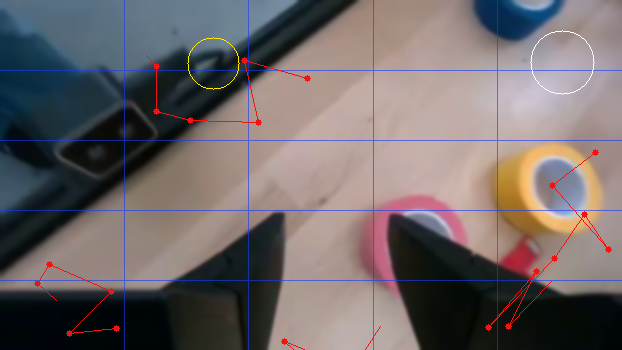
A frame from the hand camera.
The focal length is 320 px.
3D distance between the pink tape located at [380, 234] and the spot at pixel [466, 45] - 18 centimeters.
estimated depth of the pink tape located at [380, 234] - 19 centimeters.
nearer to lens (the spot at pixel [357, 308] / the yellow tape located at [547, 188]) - The spot at pixel [357, 308].
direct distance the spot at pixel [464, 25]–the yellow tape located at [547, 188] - 14 centimeters.
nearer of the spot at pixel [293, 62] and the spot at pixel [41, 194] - The spot at pixel [41, 194].
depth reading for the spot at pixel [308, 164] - 21 centimeters.
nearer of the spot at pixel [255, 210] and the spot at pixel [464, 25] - The spot at pixel [255, 210].
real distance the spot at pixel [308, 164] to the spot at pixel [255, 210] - 5 centimeters.
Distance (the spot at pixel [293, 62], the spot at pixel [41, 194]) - 18 centimeters.
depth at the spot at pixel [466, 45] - 25 centimeters.
